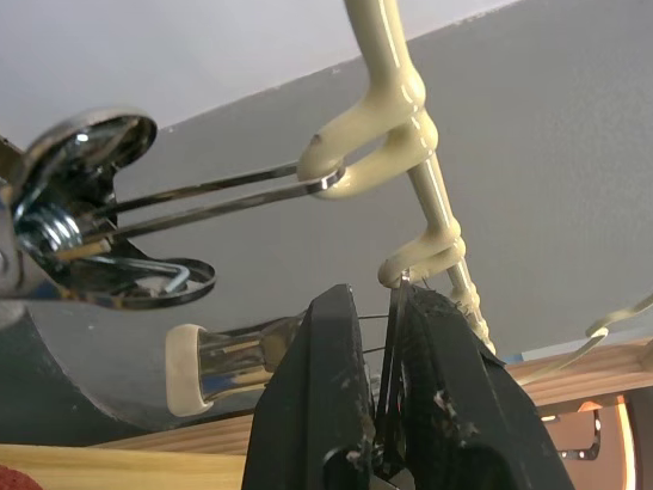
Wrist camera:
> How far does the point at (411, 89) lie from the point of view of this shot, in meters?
The point at (411, 89) sits about 0.073 m away.
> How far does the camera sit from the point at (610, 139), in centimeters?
I'd say 75.8 cm.
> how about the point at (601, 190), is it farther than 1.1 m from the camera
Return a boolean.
false
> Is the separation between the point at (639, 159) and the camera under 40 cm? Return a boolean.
false
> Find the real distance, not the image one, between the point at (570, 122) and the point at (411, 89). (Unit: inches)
Around 32.8 in.
